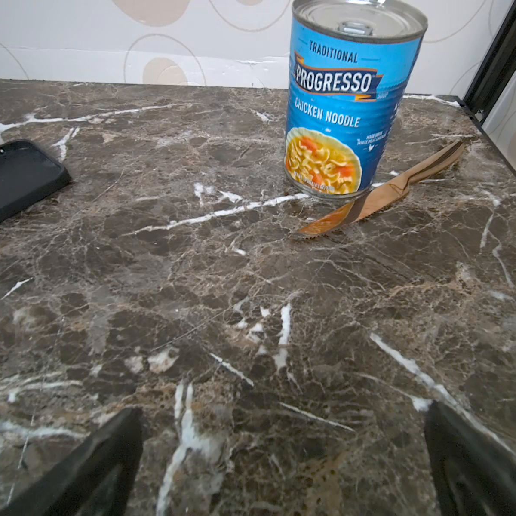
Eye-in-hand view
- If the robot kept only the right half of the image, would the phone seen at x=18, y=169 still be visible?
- no
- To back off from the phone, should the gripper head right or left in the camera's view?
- right
